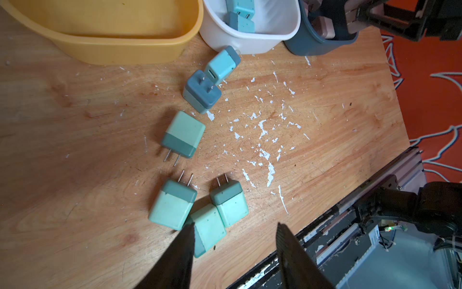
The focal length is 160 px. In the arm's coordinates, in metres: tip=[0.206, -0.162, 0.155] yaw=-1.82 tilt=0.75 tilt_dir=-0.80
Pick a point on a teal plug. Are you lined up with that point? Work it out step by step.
Teal plug: pixel (228, 199)
Where the gripper would land if lowered vertically: (193, 198)
Gap right in the image: about 0.047 m
Gap up in the image: about -0.005 m
Image right, in the arm's axes = (cos(yaw), sin(yaw)) = (cos(-1.82), sin(-1.82)) = (-0.247, -0.969)
Image up, in the arm's axes = (-sin(yaw), cos(yaw)) = (0.969, -0.247)
Move = gap right * image right + gap up * image up = 0.047 * (-0.247, -0.969) + (-0.005) * (0.969, -0.247) = (-0.016, -0.044) m
Goal = tip + move = (0.206, -0.162) + (-0.016, -0.044) = (0.190, -0.206) m
Length of the move = sqrt((-0.016)^2 + (-0.044)^2) = 0.047 m
Lined up (within 0.02 m)? 0.047 >= 0.02, so no
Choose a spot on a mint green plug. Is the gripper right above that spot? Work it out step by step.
Mint green plug: pixel (209, 229)
Where the gripper would land if lowered vertically: (193, 198)
Gap right in the image: about 0.021 m
Gap up in the image: about -0.036 m
Image right, in the arm's axes = (cos(yaw), sin(yaw)) = (cos(-1.82), sin(-1.82)) = (-0.247, -0.969)
Image up, in the arm's axes = (-sin(yaw), cos(yaw)) = (0.969, -0.247)
Move = gap right * image right + gap up * image up = 0.021 * (-0.247, -0.969) + (-0.036) * (0.969, -0.247) = (-0.040, -0.011) m
Goal = tip + move = (0.206, -0.162) + (-0.040, -0.011) = (0.166, -0.173) m
Length of the move = sqrt((-0.040)^2 + (-0.011)^2) = 0.041 m
Lined up (within 0.02 m)? 0.041 >= 0.02, so no
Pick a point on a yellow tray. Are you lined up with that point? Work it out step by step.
Yellow tray: pixel (103, 31)
Where the gripper would land if lowered vertically: (193, 198)
Gap right in the image: about -0.108 m
Gap up in the image: about 0.186 m
Image right, in the arm's axes = (cos(yaw), sin(yaw)) = (cos(-1.82), sin(-1.82)) = (-0.247, -0.969)
Image up, in the arm's axes = (-sin(yaw), cos(yaw)) = (0.969, -0.247)
Move = gap right * image right + gap up * image up = -0.108 * (-0.247, -0.969) + 0.186 * (0.969, -0.247) = (0.207, 0.059) m
Goal = tip + move = (0.206, -0.162) + (0.207, 0.059) = (0.413, -0.103) m
Length of the move = sqrt(0.207^2 + 0.059^2) = 0.215 m
Lined up (within 0.02 m)? 0.215 >= 0.02, so no
